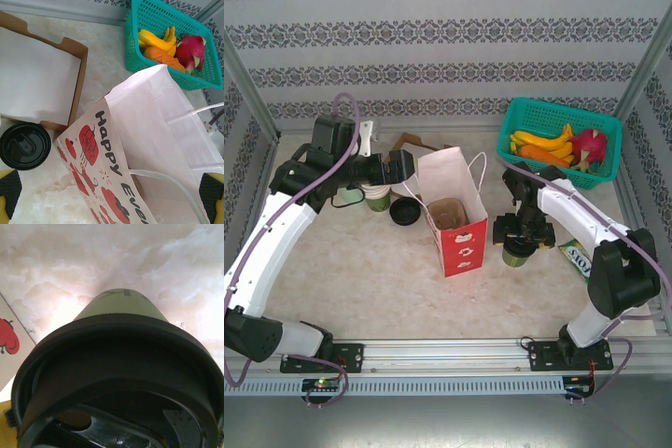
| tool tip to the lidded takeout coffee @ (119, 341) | 1.8 in. |
